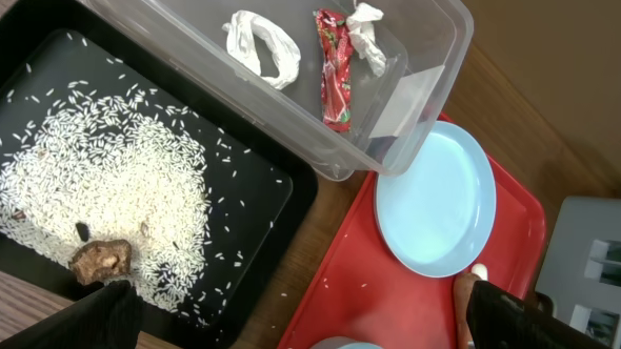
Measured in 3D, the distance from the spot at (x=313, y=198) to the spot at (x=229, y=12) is 19.7 centimetres.
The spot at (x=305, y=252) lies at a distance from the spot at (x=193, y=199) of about 12.7 centimetres.
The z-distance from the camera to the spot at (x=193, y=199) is 30.9 centimetres.
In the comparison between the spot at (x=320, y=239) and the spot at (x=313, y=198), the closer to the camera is the spot at (x=313, y=198).
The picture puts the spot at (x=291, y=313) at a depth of 34.7 centimetres.
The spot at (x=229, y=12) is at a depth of 32.9 centimetres.
